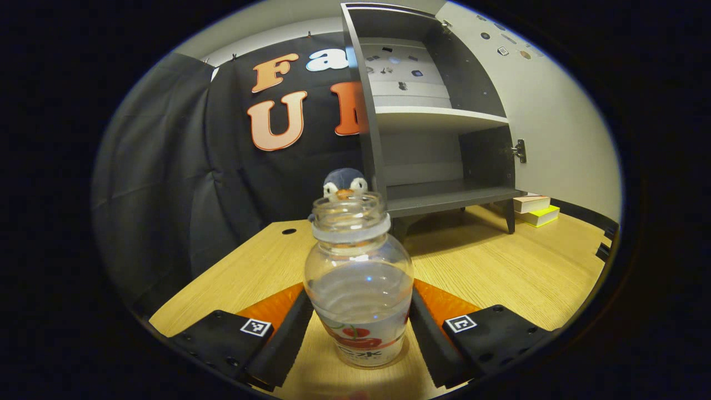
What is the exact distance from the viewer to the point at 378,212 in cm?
9.5

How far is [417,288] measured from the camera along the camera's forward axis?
0.119m

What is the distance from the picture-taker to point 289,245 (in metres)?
0.532

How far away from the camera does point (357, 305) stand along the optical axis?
0.083 m

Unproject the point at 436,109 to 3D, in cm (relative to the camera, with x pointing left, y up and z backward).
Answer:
(-14.6, 20.1, -27.1)

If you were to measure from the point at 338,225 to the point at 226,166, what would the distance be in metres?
0.946

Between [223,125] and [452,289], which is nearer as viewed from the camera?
[452,289]

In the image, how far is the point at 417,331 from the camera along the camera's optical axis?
0.082 metres

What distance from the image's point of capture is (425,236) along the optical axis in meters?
0.470

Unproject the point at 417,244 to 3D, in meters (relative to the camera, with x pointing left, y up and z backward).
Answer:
(-0.151, -0.120, -0.435)

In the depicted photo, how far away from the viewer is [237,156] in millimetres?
745

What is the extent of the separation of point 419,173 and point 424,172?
18mm

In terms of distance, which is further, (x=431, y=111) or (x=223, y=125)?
(x=223, y=125)

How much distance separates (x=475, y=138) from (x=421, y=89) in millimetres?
279

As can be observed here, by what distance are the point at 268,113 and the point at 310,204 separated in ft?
1.806

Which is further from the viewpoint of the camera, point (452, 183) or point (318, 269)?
point (452, 183)

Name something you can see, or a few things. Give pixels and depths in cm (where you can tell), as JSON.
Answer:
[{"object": "wooden worktop", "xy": [499, 266], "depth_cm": 25.6}, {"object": "clear uncapped plastic bottle", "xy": [360, 300]}]

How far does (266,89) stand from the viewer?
0.644 meters
